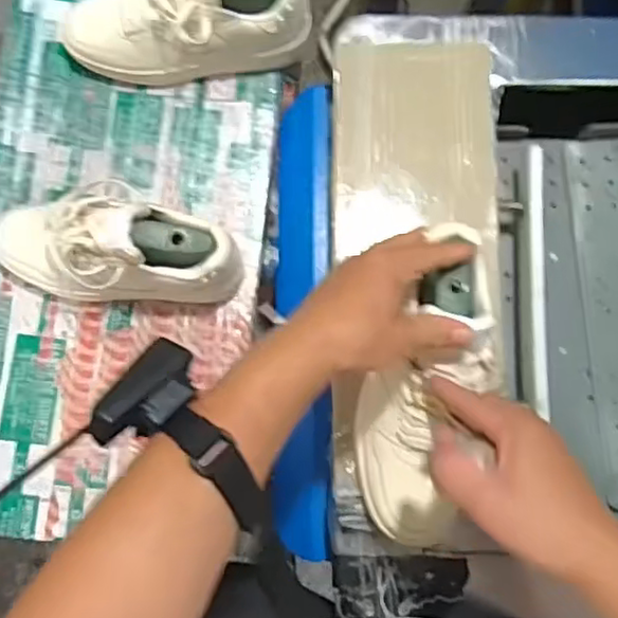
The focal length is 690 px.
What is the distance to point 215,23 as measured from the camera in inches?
26.21

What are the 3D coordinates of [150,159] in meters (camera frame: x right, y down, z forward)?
(-0.174, -0.164, 0.747)

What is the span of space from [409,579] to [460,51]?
1.673 feet

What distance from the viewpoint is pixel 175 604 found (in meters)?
0.350

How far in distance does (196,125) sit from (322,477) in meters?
0.400

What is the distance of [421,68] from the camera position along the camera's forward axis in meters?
0.690

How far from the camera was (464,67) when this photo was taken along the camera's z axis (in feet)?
2.264

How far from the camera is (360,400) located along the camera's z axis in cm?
61.8

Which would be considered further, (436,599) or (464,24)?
(464,24)

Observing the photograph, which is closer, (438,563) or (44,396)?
(438,563)

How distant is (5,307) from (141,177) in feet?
0.649

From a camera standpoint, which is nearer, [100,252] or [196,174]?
[100,252]

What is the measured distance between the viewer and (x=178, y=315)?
727mm

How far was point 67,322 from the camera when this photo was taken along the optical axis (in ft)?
2.369

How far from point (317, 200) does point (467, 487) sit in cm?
39.4

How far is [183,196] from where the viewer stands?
747 mm

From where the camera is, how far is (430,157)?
67.5 centimetres

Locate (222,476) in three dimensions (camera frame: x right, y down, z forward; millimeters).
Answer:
(-48, 92, 383)

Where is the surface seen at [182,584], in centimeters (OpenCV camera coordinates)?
(-6.4, 14.0, 35.5)

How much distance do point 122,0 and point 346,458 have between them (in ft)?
1.653

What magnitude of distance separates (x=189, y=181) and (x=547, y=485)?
0.490 meters
